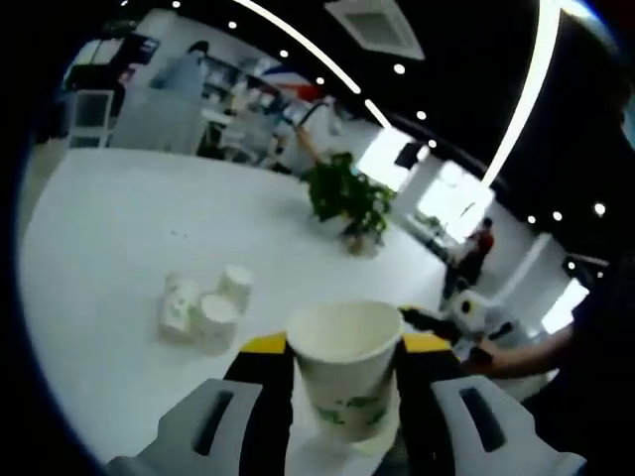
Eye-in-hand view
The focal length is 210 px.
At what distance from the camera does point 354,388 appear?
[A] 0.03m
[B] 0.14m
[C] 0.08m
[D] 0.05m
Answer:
C
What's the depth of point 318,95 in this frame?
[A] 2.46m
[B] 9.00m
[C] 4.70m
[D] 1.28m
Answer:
C
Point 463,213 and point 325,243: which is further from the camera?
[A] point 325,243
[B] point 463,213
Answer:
B
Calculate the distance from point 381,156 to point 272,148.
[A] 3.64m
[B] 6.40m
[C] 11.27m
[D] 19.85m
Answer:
A
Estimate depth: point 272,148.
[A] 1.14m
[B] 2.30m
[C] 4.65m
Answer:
B
